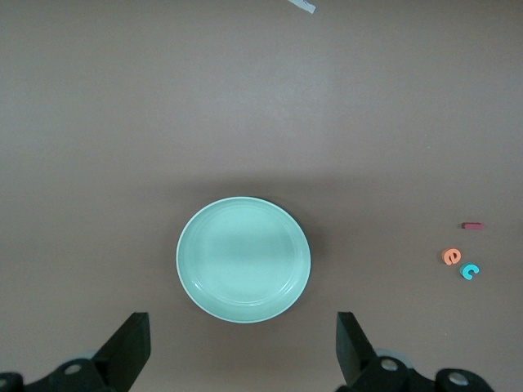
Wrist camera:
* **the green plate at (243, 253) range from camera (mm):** 480
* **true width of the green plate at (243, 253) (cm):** 19.5
